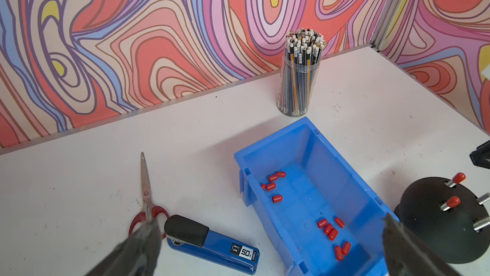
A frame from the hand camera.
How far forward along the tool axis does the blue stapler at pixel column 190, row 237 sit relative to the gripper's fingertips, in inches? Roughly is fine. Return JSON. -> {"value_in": 6}
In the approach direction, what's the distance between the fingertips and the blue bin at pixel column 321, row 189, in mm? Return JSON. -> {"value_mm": 262}
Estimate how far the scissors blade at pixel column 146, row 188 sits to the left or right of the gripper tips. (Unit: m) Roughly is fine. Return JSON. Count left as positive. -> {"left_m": 0.23}
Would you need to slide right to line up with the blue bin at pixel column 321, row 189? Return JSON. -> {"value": true}
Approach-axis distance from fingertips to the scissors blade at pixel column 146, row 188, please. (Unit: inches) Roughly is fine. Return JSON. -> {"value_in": 10}
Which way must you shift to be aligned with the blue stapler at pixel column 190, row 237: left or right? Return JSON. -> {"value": "left"}
